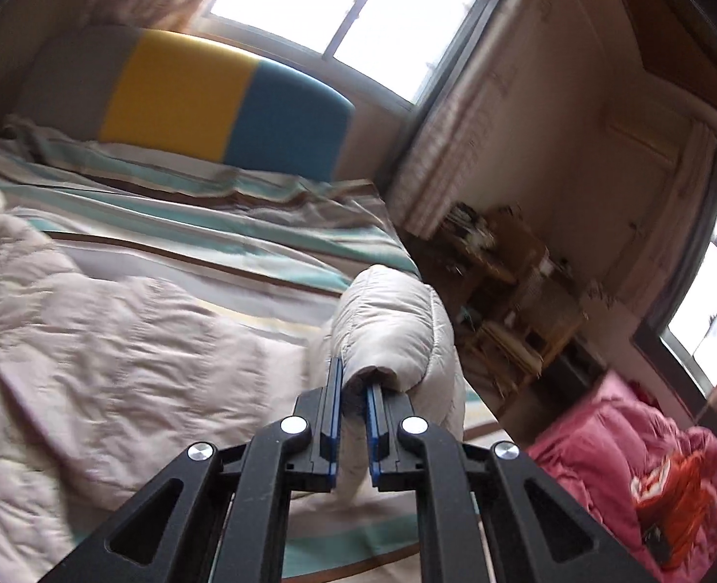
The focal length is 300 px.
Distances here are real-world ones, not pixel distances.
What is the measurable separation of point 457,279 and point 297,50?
1234 mm

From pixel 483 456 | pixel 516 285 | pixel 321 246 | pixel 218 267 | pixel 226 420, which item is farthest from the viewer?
pixel 516 285

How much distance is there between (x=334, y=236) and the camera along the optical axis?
70.5 centimetres

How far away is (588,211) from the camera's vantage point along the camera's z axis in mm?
1787

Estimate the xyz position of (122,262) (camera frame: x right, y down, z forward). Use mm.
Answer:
(-236, -30, 231)

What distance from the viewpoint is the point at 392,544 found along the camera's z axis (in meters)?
0.150

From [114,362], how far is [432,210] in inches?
49.68

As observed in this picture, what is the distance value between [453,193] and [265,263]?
104.3cm

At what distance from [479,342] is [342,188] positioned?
3.125 ft

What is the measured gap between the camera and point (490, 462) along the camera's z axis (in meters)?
0.063

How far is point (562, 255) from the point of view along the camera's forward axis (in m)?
1.993

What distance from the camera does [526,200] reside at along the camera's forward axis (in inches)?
70.71

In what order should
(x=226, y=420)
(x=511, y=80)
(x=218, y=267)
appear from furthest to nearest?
(x=511, y=80)
(x=218, y=267)
(x=226, y=420)

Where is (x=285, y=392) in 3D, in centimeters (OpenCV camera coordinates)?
(-5.0, 6.9, 19.4)

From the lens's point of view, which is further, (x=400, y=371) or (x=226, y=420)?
(x=226, y=420)

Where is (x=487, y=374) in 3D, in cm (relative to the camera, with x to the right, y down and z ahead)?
(69.0, 44.2, 145.8)

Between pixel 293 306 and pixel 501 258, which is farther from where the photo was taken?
pixel 501 258

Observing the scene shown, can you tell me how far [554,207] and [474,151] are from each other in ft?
4.432

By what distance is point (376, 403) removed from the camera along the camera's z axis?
8.7cm

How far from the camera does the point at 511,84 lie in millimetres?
1001

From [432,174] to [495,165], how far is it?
25.64 inches

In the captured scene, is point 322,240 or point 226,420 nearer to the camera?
point 226,420

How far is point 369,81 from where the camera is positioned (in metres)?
1.052
